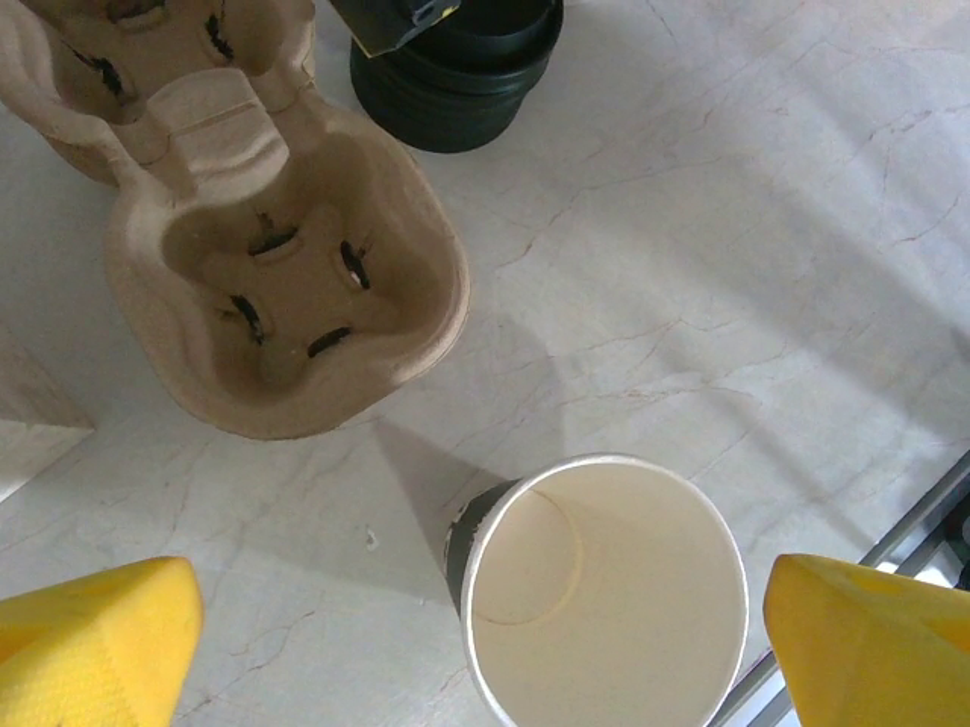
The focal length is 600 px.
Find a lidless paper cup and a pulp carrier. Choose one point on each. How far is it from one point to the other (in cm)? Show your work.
Lidless paper cup: pixel (602, 589), depth ≈ 25.0 cm
Pulp carrier: pixel (288, 288), depth ≈ 24.0 cm
Gap in the image plane ≈ 18.0 cm
Depth gap = 25.0 - 24.0 = 1.0 cm
Straight-line distance = √(gap in the image plane² + depth gap²) = √(18.0² + 1.0²) = 18.0 cm
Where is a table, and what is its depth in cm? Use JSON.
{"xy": [729, 271], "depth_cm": 32.5}
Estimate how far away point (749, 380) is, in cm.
31.7
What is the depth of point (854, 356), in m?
0.334
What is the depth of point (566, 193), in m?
0.312
